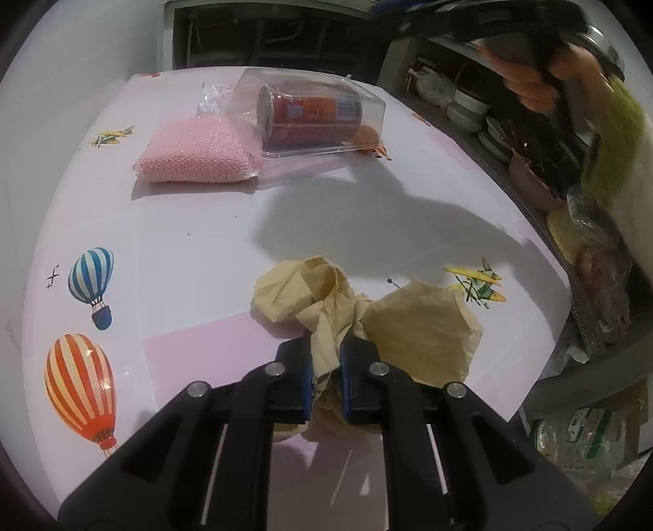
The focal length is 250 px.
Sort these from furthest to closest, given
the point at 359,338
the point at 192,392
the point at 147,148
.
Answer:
the point at 147,148 → the point at 359,338 → the point at 192,392

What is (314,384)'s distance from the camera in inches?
3.11

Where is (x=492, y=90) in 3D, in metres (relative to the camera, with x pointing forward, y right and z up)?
(0.856, 0.843, 0.875)

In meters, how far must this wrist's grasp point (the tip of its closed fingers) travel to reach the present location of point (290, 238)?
0.07

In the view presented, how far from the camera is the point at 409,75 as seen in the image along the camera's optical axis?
84.6 cm

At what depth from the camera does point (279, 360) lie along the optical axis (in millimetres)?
82

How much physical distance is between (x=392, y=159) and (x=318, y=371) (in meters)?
0.25

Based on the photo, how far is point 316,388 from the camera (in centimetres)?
8.1

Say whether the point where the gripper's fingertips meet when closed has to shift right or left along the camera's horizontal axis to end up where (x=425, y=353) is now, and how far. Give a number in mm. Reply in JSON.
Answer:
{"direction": "right", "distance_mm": 38}

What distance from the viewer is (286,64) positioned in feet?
3.56

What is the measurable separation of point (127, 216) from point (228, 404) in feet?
0.53

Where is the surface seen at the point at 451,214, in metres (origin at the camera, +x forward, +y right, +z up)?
(0.230, 0.125, 0.047)

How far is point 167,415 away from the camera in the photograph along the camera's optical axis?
0.163 feet

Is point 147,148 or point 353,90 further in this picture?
point 353,90

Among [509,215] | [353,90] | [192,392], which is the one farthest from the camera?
[509,215]

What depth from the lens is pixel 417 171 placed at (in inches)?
10.32

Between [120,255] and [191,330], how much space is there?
0.08m

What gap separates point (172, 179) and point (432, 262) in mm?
212

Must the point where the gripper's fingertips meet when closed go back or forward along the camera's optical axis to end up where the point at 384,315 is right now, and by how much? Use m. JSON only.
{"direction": "back", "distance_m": 0.030}

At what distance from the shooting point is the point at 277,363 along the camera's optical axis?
0.257ft

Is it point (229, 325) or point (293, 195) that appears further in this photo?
point (293, 195)

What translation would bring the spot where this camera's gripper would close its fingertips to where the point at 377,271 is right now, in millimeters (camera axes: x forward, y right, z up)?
(36, 33, 27)

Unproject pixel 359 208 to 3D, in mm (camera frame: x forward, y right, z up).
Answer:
(199, 25, 42)

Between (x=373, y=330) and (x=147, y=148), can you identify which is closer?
(x=373, y=330)

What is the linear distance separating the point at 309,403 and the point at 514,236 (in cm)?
30.3

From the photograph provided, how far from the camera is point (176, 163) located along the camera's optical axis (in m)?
0.15

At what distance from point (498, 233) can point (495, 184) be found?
138mm
